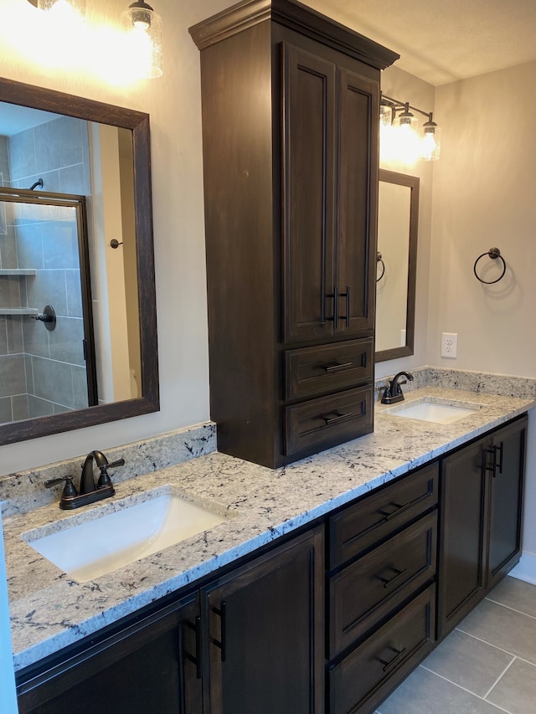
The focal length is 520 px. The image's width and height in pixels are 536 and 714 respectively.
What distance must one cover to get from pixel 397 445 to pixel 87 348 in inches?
41.9

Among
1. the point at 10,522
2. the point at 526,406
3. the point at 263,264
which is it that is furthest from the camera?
the point at 526,406

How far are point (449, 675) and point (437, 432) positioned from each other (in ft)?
3.04

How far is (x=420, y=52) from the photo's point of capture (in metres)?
2.28

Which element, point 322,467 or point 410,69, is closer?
point 322,467

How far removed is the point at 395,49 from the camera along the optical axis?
226 cm

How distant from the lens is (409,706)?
1.84 m

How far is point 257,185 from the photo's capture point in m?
1.52

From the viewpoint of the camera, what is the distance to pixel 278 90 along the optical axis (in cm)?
145

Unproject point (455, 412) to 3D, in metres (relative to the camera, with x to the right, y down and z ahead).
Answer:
(0.88, 0.26, 2.46)

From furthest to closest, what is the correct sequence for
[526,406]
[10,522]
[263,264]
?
[526,406] > [263,264] > [10,522]

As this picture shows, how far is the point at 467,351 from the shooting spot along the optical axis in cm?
271

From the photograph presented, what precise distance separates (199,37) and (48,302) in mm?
938

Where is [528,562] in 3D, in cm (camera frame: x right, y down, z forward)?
(129, 101, 257)

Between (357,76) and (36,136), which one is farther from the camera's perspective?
(357,76)

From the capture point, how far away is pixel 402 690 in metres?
1.92

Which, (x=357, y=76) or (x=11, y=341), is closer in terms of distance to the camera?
(x=11, y=341)

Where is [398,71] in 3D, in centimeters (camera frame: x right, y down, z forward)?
(61, -133, 244)

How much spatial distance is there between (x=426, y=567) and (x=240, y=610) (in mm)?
939

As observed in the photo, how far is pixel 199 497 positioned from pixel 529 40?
2.23m

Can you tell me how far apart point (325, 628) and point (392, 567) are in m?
0.35

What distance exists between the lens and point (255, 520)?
1.25 meters

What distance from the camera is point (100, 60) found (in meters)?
1.40
